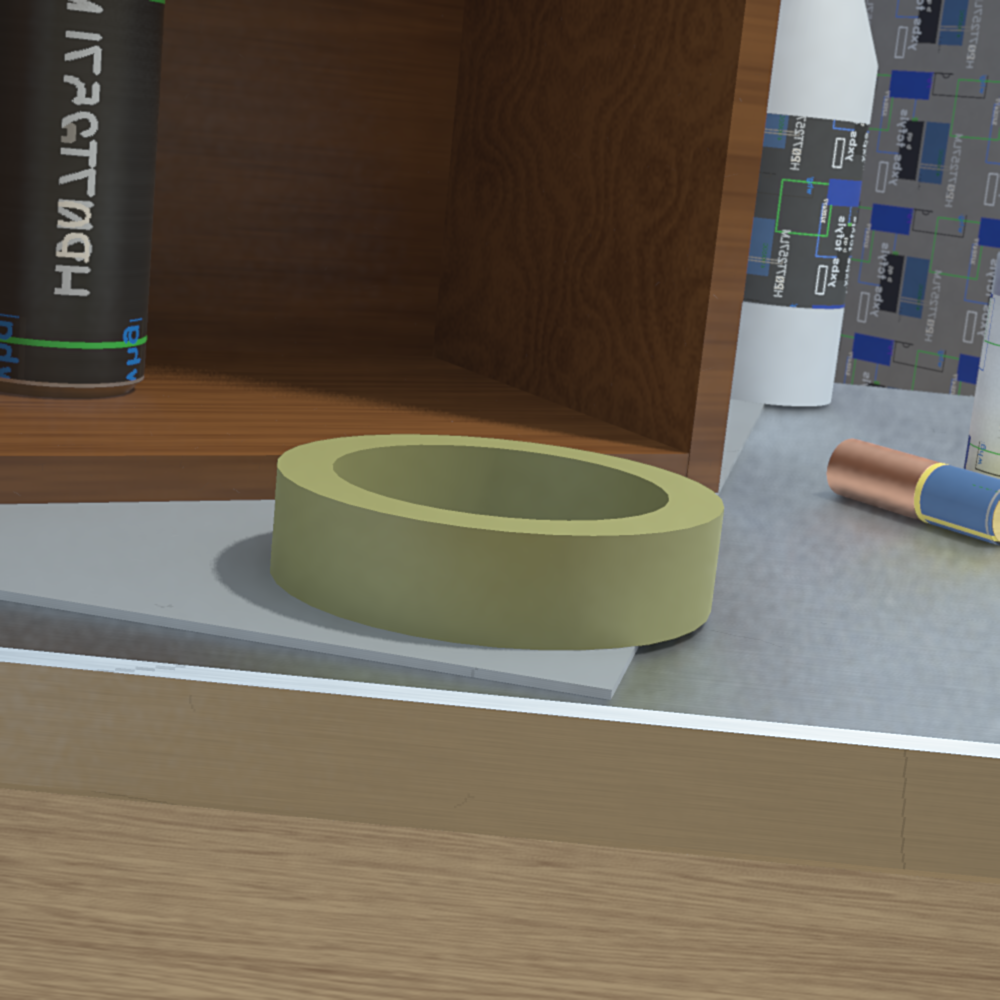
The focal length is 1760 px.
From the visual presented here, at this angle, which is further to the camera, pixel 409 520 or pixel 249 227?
pixel 249 227

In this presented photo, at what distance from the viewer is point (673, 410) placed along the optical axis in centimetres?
52.7

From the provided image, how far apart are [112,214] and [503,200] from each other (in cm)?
16.5

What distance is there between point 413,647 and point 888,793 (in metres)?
0.10

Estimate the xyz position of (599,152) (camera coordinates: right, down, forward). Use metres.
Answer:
(0.032, -0.111, 0.562)

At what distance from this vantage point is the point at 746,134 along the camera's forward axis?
50.3 cm

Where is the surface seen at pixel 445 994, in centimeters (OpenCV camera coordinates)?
(-5.2, 47.4, 168.9)

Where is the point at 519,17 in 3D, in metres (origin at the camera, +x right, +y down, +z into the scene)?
(0.007, -0.166, 0.606)

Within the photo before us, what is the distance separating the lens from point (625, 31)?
0.55 metres

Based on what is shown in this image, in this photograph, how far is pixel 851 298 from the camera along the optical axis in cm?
462.2

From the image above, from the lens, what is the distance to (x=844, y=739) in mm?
330

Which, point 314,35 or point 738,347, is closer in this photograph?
point 314,35

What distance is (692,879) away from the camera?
2.01 m

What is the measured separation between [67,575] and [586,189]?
0.844 feet

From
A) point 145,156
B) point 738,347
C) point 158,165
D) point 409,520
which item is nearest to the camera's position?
point 409,520

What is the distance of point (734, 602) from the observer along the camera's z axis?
0.41 m

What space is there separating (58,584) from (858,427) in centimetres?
40.5

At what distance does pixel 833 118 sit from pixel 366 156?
19.1 centimetres

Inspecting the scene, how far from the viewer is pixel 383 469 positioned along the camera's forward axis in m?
0.42

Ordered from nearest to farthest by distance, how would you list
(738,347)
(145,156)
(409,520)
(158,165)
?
(409,520) → (145,156) → (158,165) → (738,347)

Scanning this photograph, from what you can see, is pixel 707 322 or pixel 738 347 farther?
pixel 738 347

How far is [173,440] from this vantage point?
464 millimetres

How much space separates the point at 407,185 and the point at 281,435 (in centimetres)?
19.2
